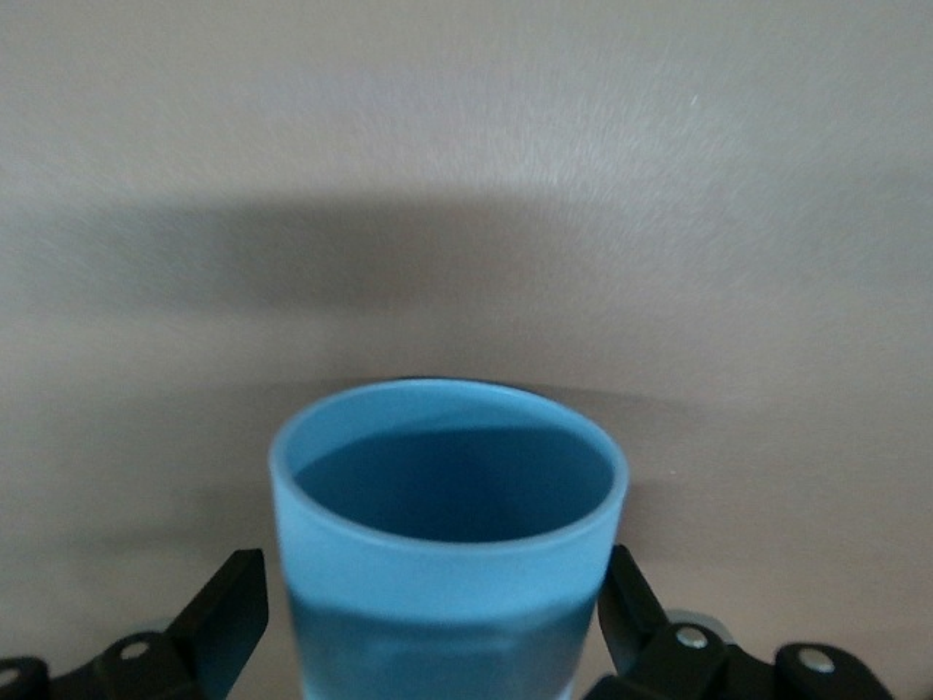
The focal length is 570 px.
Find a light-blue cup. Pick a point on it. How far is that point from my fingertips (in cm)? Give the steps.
Where the fingertips would meet: at (432, 557), depth ≈ 16.4 cm
Light-blue cup: at (448, 509), depth ≈ 16.5 cm
Forward = object depth − fingertip depth = 16.5 − 16.4 = 0.1 cm
Right of the fingertips ≈ 0.4 cm
Down from the fingertips ≈ -1.4 cm
Distance = √(forward² + right² + down²) = √(0.1² + 0.4² + (-1.4)²) = 1.5 cm
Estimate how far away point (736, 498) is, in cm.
16.6
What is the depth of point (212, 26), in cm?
13.8
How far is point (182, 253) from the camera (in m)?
0.152
